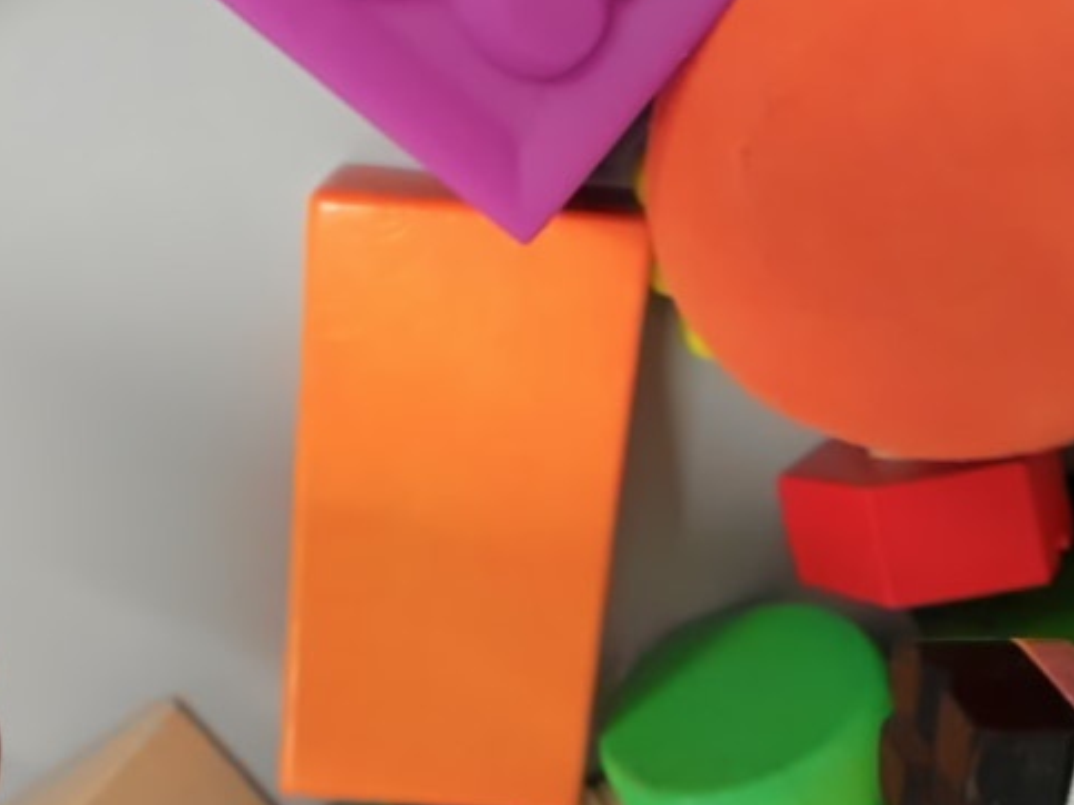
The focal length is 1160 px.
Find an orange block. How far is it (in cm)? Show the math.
Pixel: (470, 356)
Opposite edges: (297, 481), (617, 501)
Apparent size = √((617 - 297)² + (501 - 481)²) = 321 px
True size ≈ 4.3 cm
Distance = focal length · true size / apparent size = 1160 · 4.3 / 321 = 15.5 cm
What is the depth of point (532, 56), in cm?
10.9
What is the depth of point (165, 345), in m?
0.171
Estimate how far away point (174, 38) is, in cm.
15.9
